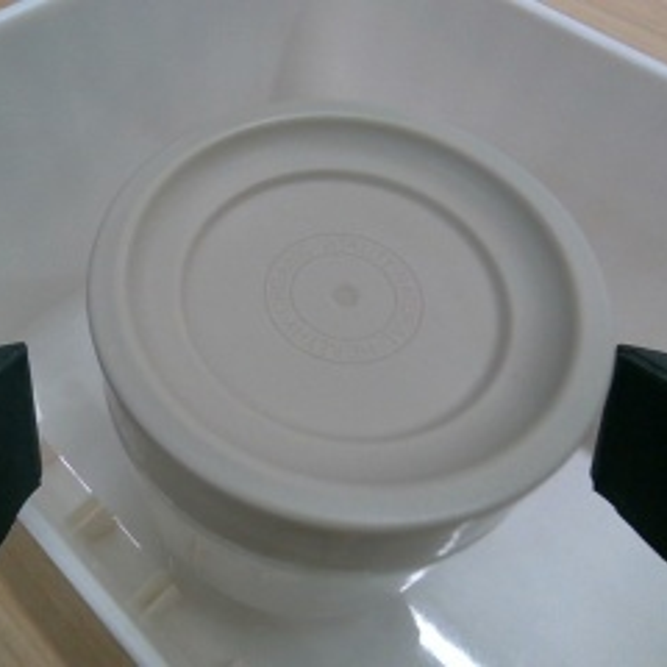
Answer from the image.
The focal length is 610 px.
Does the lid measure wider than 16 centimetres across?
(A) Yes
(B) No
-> B
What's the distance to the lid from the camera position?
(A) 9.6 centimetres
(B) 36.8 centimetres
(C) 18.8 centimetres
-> A
